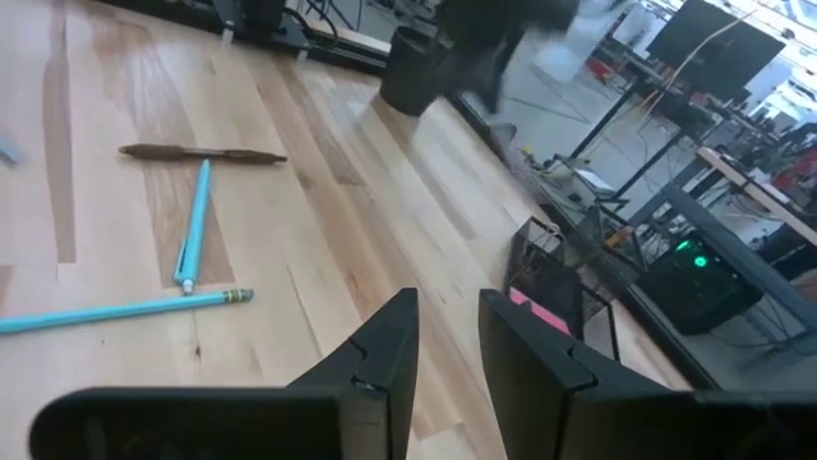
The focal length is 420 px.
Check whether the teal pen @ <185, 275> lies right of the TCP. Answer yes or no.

no

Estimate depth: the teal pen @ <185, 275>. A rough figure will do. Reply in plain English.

The teal pen @ <185, 275> sits 11 inches from the camera.

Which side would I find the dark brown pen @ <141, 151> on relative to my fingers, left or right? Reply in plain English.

To center on the dark brown pen @ <141, 151>, the arm must translate left.

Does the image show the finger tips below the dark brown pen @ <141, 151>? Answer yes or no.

Yes.

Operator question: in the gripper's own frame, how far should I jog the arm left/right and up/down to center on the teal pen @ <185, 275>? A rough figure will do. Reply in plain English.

Aligning the claw with the teal pen @ <185, 275> in the tool frame takes 6 inches left and 3 inches down.

